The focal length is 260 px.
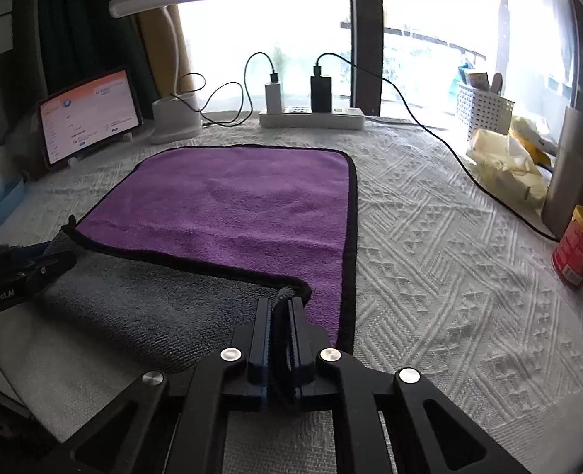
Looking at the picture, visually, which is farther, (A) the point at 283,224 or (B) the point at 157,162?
(B) the point at 157,162

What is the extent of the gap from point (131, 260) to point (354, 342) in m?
0.175

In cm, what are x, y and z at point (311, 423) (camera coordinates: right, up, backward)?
(1.1, -9.0, -9.9)

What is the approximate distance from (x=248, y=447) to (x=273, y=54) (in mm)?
708

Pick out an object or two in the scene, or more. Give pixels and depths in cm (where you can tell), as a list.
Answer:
- red can (580,244)
- towel (232,211): 22.6 cm
- white basket (485,108)

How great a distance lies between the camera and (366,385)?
62mm

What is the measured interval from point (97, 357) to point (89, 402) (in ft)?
0.106

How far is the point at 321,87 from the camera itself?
39.0 centimetres

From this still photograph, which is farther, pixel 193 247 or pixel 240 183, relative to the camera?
pixel 240 183

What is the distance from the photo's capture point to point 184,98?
17.05 inches

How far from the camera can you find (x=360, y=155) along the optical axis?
1.066ft

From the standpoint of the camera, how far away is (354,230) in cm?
20.2

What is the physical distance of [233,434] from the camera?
94mm

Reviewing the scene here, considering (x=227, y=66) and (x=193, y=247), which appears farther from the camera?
(x=227, y=66)

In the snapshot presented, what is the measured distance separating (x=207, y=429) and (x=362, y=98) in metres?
0.658

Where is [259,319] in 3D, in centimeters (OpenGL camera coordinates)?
(-1.3, -3.3, -9.7)

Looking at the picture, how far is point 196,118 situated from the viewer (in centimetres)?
44.7

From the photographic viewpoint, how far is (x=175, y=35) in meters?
0.375
